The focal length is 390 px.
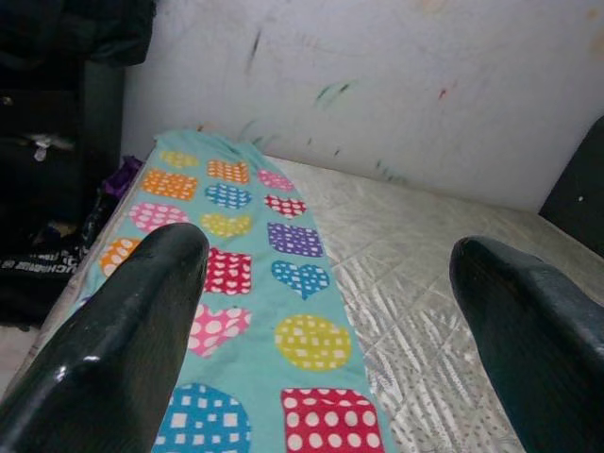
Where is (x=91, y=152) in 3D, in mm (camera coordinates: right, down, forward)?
(-570, -193, 1007)

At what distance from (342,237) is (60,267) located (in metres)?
0.673

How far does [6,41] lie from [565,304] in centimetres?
107.1

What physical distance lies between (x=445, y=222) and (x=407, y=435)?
2.896ft

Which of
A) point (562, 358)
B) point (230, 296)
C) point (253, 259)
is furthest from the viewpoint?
point (253, 259)

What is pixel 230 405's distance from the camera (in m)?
0.463

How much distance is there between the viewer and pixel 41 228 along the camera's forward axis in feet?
3.349

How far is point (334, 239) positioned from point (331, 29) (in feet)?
2.371

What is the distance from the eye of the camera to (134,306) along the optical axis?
2.52 inches

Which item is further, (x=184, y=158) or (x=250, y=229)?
(x=184, y=158)

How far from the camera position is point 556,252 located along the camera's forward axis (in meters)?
1.319

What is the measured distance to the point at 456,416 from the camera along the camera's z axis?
1.794 ft

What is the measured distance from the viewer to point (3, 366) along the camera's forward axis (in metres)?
0.808

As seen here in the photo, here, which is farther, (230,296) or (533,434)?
(230,296)

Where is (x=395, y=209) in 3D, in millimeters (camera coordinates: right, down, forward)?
(290, -53, 1238)

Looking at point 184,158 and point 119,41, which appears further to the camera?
point 184,158

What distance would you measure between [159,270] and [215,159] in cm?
108.4

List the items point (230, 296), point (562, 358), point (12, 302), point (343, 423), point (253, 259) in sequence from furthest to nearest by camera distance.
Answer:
1. point (12, 302)
2. point (253, 259)
3. point (230, 296)
4. point (343, 423)
5. point (562, 358)

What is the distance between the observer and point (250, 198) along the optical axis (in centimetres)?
97.1

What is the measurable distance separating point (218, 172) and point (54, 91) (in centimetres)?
41.3

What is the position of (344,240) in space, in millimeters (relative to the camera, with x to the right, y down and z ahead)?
(95, 37, 941)

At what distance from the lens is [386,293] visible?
0.782 m

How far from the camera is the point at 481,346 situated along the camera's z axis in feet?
0.282
